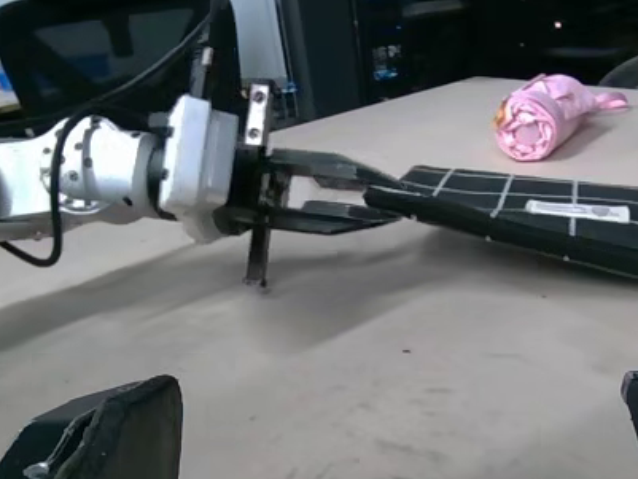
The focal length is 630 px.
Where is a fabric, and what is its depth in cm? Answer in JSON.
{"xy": [540, 116], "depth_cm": 51.2}
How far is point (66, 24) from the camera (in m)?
1.06
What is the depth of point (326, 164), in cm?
33.2
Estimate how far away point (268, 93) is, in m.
0.33
